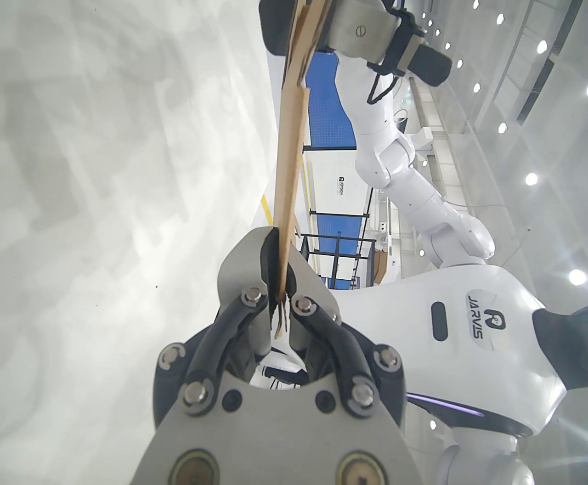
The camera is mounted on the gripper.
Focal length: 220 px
depth from camera for the surface at (502,370)
A: 5.6 inches
B: 3.9 inches
C: 11.7 inches
D: 8.1 inches

C: 11.7 inches

What distance separates the surface at (445,380) from the camera?
A: 28.7 inches
B: 6.0 inches
C: 2.8 inches
D: 13.2 inches

D: 13.2 inches

what is distance between the surface at (336,188) and the surface at (222,144)
A: 139.4 inches
B: 269.8 inches
C: 522.1 inches
D: 1010.4 inches

A: 139.4 inches

i need the depth for the surface at (219,108)
A: 14.0 inches
B: 8.8 inches

A: 14.0 inches

